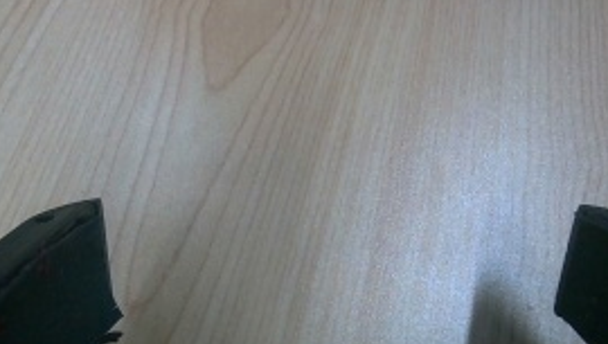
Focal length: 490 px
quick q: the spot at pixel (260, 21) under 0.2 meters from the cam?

yes

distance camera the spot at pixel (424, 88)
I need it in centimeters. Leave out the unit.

13.2

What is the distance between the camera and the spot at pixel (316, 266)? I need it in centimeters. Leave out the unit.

10.8

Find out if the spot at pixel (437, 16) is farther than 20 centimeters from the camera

no

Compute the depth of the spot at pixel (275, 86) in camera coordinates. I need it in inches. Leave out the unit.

5.1

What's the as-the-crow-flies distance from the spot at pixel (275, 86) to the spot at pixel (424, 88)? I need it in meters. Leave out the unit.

0.039

